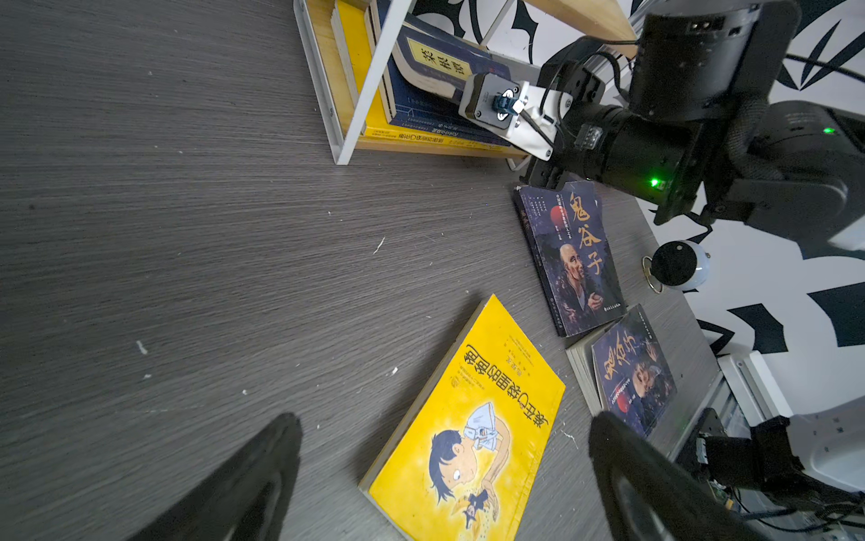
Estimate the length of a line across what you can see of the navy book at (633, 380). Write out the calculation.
Actual size ≈ 14.8 cm
Edges: (611, 327), (653, 428)
Size in the image = √((653 - 611)² + (428 - 327)²) = 109 px
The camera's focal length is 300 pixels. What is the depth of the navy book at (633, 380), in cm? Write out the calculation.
Depth = focal length × actual size / size in the image = 300 × 14.8 / 109 = 40.7 cm
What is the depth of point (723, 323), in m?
0.684
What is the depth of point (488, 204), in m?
0.429
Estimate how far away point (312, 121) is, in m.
0.322
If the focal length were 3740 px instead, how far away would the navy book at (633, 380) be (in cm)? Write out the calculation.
Depth = focal length × actual size / size in the image = 3740 × 14.8 / 109 = 507.8 cm
